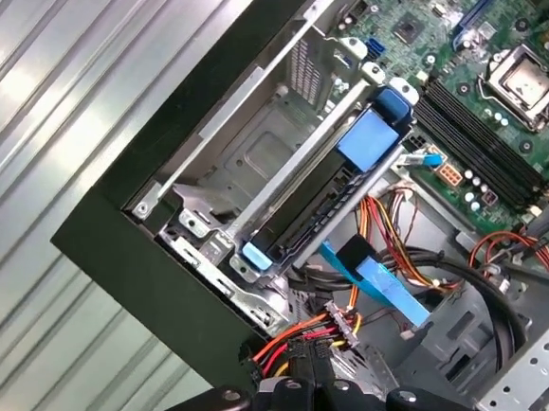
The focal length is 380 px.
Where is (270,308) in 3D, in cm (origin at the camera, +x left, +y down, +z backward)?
(0.2, 5.1, -18.6)

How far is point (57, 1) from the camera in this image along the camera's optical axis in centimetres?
35.9

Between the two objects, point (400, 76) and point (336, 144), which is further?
point (400, 76)

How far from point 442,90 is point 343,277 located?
0.187m

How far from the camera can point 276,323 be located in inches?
7.37

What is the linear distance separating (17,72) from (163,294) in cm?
31.3

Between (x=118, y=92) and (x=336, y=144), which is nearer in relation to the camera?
(x=336, y=144)

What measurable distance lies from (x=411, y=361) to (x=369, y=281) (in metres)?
0.232

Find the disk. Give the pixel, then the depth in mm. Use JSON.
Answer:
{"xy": [309, 205], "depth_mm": 200}

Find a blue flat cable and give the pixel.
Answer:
[380, 284]

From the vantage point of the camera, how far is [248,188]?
1.155 feet

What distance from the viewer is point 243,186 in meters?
0.352

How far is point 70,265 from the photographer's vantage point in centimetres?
36.7

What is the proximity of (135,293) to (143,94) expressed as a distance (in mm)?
237

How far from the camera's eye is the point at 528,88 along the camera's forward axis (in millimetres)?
321

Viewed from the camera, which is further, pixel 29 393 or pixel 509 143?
pixel 29 393

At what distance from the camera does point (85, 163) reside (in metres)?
0.363

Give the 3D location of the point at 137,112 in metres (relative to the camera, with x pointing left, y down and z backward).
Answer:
(0.131, -0.089, -0.360)

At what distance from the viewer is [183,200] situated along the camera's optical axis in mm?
198
